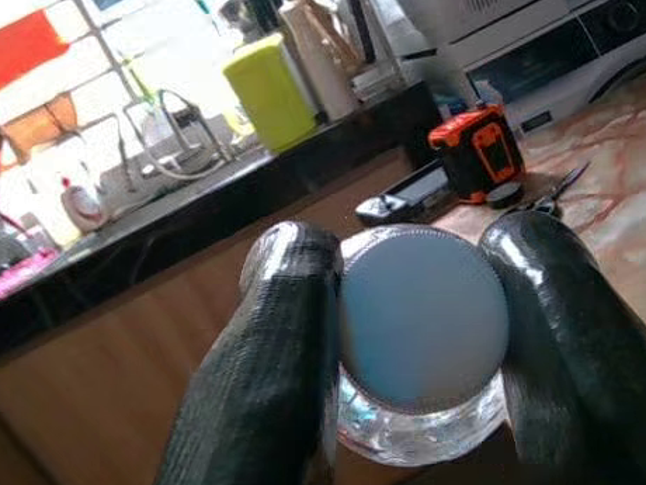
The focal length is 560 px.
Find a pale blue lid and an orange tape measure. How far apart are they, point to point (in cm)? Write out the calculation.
Pale blue lid: pixel (423, 317), depth ~ 8.7 cm
Orange tape measure: pixel (479, 151), depth ~ 64.1 cm
Offset across the image ~ 14.5 cm
Depth offset = 64.1 - 8.7 = 55.4 cm
Total distance = sqrt(offset across the image**2 + depth offset**2) = sqrt(14.5**2 + 55.4**2) = 57.3 cm
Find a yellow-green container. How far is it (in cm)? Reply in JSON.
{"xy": [271, 92], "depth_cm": 112.9}
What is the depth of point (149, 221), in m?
1.11
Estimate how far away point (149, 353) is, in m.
1.14
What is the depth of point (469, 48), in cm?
98.1
